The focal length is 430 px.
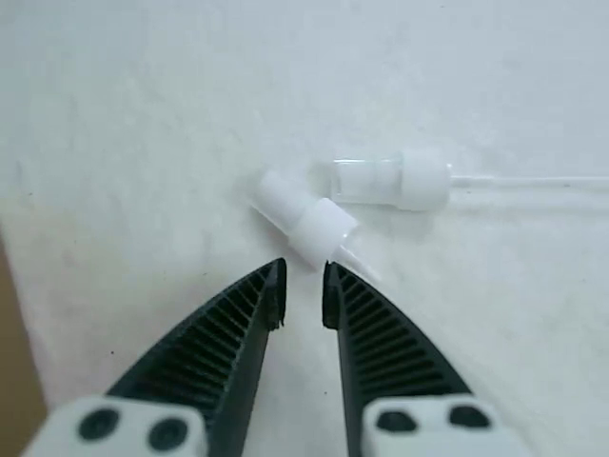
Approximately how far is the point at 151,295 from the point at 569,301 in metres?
0.157

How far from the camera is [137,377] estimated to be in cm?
8.8

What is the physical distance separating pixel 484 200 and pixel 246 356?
0.114m

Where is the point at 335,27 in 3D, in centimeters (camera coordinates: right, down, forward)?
(1.0, -9.3, 19.8)

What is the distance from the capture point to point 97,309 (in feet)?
0.559

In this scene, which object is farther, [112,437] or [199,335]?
[199,335]

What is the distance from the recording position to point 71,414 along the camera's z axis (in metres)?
0.074

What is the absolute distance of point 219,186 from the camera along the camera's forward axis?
0.181 m

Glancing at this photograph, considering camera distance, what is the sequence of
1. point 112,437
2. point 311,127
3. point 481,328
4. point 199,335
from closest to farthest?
1. point 112,437
2. point 199,335
3. point 481,328
4. point 311,127

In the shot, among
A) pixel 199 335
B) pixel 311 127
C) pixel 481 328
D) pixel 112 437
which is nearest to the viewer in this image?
pixel 112 437

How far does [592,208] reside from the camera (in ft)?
0.538

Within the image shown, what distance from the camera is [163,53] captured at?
20.3 centimetres

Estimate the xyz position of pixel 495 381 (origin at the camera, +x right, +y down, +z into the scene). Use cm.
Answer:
(6.3, 5.3, 15.0)

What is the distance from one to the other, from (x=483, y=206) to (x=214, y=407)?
0.421 feet

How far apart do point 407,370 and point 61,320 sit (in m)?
0.144

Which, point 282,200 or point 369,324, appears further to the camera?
point 282,200

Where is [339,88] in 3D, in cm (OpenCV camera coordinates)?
(1.1, -6.2, 18.9)

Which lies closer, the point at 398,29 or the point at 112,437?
the point at 112,437

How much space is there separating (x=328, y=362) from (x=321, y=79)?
0.120 m

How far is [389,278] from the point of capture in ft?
0.534

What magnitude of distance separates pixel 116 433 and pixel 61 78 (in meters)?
0.190

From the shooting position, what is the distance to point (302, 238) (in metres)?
0.151

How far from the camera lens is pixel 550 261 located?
16.0cm
